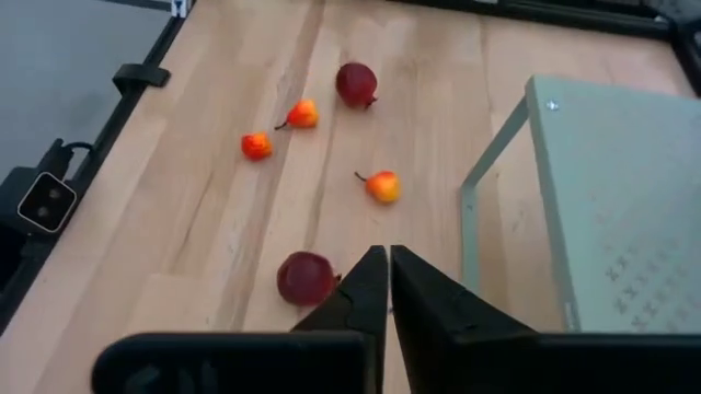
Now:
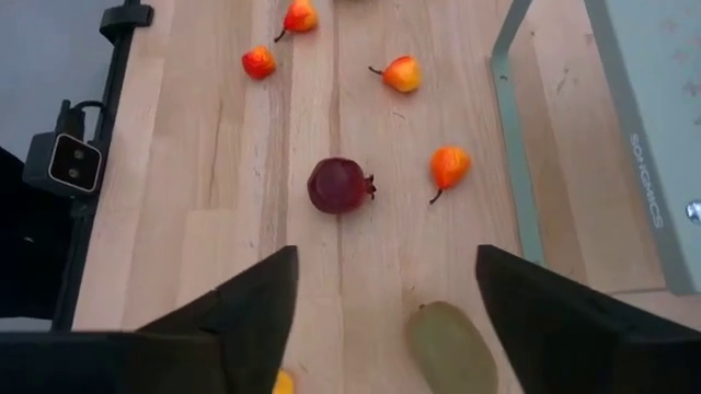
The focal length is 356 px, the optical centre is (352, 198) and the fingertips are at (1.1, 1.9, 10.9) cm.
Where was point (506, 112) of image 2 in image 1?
[468, 237]
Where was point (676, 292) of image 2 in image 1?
out of view
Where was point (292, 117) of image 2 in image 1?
[276, 203]
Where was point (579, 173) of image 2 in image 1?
[524, 306]
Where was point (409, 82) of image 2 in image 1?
[388, 195]
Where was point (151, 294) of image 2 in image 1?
[81, 354]
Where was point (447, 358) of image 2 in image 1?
out of view
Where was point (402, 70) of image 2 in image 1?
[384, 183]
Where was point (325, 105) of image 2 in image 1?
[309, 198]
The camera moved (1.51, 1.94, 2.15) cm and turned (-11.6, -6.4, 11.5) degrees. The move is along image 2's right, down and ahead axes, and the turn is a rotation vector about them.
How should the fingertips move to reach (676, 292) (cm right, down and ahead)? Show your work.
Same point in image 1: out of view, so can't triangulate
Depth: about 13.2 cm
Right of the camera: about 12.2 cm
Down from the camera: about 3.5 cm
Offset = (right, down, depth) - fingertips = (12.2, 3.5, 13.2) - (1.1, 1.9, 10.9) = (11.1, 1.6, 2.3) cm
Between the fingers? no
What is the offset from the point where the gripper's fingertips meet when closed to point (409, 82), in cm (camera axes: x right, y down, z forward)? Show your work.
Same point in image 1: (388, 195)
Lens distortion: small
Without the rotation = (388, 195) rotated by (11.6, 6.4, -11.5) degrees = (421, 110)
Shift in y = 110 - 82 = 28 px
Pixels from centre = 110 - 198 = -88 px
Depth = (focal length * move down - pixels from centre * move ahead) / shift = (356 * 1.94 - (-88) * 2.15) / 28 = (690.64 - (-189.2)) / 28 = 879.84 / 28 = 31.4 cm
Right of the camera = (x - centre x) * depth / focal length = (409 - 352) * 31.4 / 356 = 5.0 cm
Down from the camera = (y - centre y) * depth / focal length = (82 - 198) * 31.4 / 356 = -10.2 cm
Offset = (right, down, depth) - fingertips = (5.0, -10.2, 31.4) - (1.1, 1.9, 10.9) = (3.9, -12.1, 20.5) cm
Between the fingers? no
